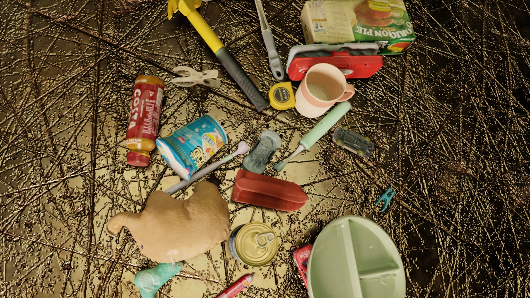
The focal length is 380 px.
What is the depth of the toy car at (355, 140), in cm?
81.2
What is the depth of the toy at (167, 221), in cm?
69.1
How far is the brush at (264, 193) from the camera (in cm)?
73.9
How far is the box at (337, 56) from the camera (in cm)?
82.5
